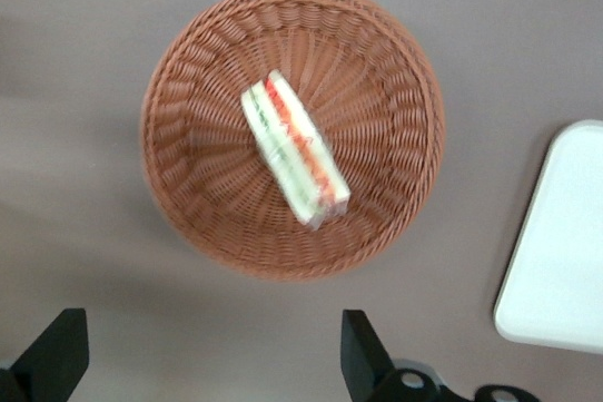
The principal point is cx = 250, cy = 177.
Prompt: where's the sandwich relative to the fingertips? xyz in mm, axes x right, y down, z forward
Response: (53, -79, 216)

